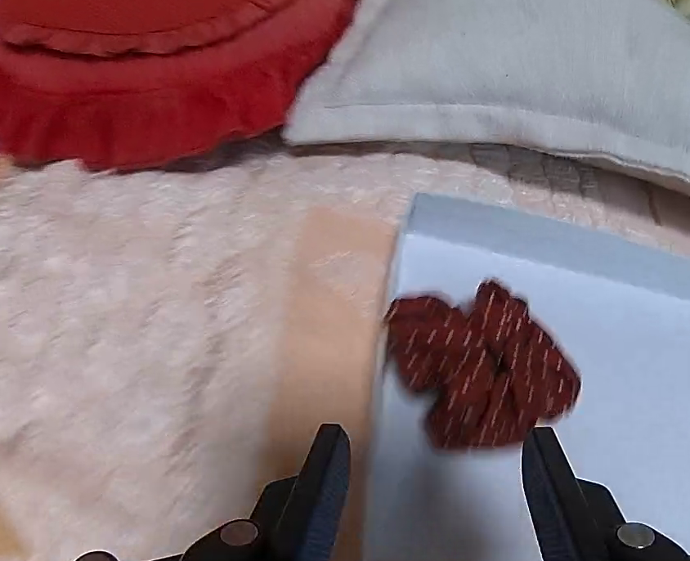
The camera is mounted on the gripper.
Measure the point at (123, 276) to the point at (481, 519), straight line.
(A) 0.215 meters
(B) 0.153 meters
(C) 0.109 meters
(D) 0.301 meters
(A) 0.215 meters

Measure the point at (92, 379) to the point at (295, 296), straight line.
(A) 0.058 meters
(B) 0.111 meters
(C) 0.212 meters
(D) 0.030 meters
(B) 0.111 meters

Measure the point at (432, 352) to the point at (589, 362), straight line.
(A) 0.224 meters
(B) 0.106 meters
(B) 0.106 meters

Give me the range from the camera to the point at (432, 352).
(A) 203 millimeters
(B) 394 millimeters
(A) 203 millimeters

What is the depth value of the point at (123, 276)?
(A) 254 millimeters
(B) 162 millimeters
(A) 254 millimeters

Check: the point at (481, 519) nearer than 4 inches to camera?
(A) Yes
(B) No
(B) No

